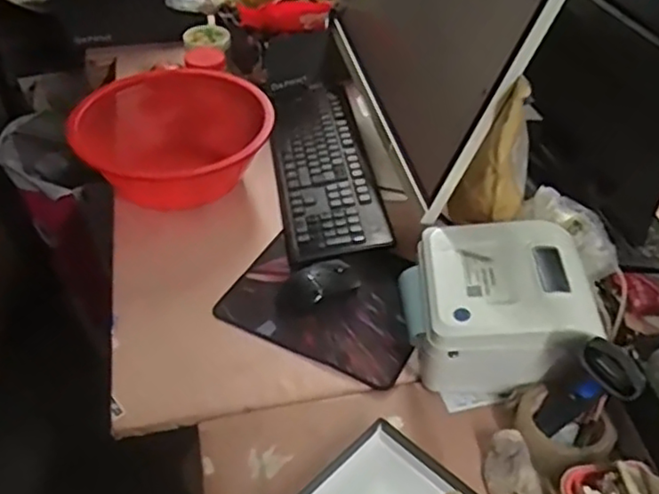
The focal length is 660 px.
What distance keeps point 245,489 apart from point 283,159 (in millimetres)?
568

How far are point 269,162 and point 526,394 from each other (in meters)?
0.563

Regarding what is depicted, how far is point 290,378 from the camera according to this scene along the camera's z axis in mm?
792

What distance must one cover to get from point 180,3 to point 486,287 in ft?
2.995

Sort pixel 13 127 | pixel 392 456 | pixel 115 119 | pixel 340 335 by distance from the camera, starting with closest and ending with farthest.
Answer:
1. pixel 392 456
2. pixel 340 335
3. pixel 115 119
4. pixel 13 127

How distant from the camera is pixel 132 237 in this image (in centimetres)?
97.6

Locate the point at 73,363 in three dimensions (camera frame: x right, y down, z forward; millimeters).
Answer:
(-587, 268, 1519)

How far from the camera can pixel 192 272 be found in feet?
3.101

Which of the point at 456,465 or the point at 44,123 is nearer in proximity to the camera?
the point at 456,465

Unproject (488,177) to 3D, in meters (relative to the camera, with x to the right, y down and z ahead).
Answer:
(0.199, -0.087, 0.830)

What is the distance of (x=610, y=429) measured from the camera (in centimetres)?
69.5

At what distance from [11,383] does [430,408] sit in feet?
3.539

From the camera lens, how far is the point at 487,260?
762 millimetres

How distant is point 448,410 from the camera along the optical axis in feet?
2.509

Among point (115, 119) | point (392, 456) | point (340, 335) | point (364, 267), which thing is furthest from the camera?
point (115, 119)

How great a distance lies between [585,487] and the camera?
0.637m

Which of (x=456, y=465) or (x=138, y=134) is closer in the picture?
(x=456, y=465)

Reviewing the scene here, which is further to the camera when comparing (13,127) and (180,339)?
(13,127)

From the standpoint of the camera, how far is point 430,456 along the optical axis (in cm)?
71.6

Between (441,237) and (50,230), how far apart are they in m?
0.962

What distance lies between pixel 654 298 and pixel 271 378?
50.9 cm

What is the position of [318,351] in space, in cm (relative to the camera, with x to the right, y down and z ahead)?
(-1.3, 12.8, 81.1)

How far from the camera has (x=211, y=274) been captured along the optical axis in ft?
3.084
